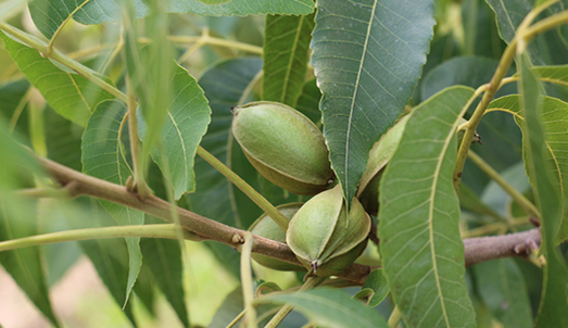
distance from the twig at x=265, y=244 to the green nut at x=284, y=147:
3.6 cm.
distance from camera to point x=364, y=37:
21.7 cm.
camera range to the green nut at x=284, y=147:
22.5 cm.
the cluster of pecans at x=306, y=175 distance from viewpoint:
22.7 cm.
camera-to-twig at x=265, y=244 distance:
21.2 cm.
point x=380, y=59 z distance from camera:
21.5 cm.
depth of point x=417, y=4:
22.0 cm.
